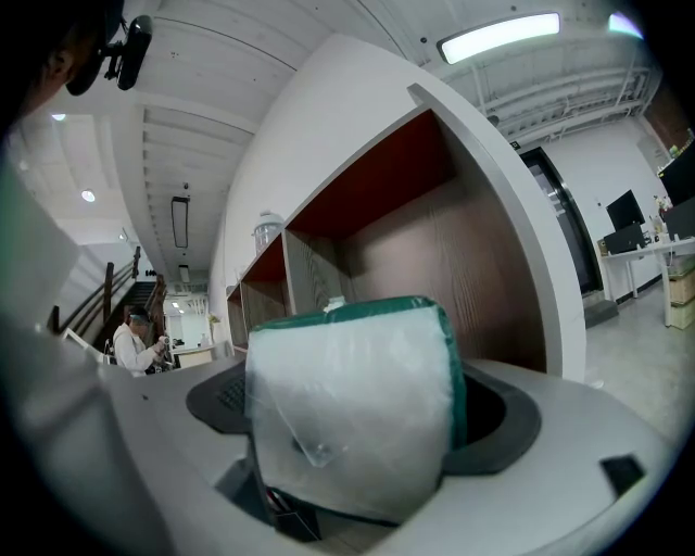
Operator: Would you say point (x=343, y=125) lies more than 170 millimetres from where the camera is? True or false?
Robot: true
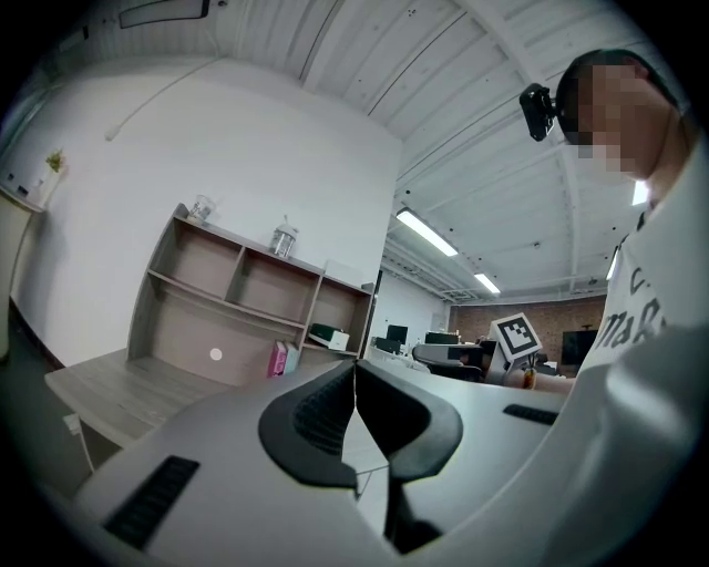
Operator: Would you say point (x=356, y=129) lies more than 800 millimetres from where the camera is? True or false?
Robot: true
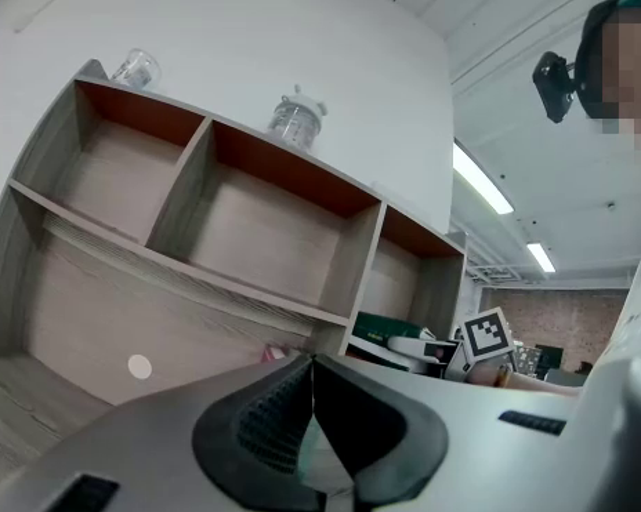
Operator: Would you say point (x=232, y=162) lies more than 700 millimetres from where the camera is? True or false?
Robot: false
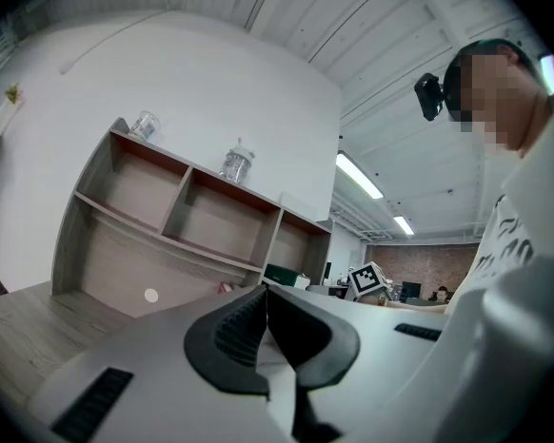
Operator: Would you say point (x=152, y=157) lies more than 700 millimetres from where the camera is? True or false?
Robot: false
